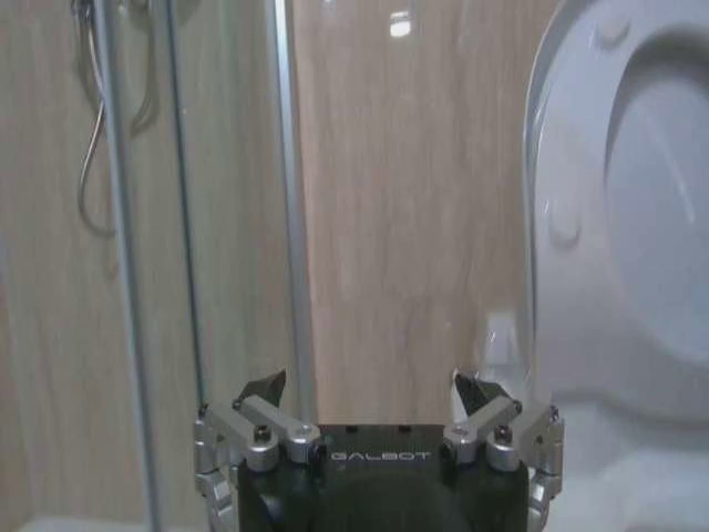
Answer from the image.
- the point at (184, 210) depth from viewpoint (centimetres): 43
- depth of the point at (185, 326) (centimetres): 43
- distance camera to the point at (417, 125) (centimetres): 75
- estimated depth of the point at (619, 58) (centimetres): 45
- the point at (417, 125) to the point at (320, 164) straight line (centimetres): 21
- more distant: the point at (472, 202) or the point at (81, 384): point at (81, 384)
